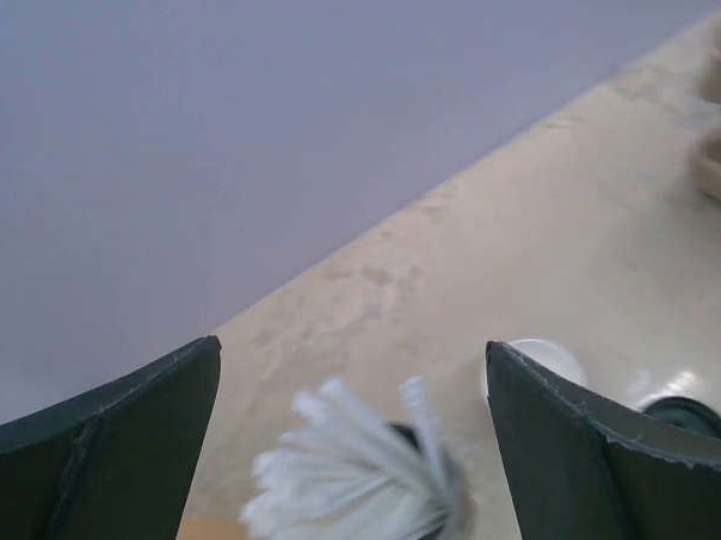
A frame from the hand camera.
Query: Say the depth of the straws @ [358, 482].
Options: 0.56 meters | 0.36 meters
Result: 0.36 meters
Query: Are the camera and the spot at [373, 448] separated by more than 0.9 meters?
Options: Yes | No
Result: No
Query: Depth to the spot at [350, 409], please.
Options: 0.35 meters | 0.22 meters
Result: 0.35 meters
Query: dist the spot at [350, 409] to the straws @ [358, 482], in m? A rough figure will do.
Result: 0.06 meters
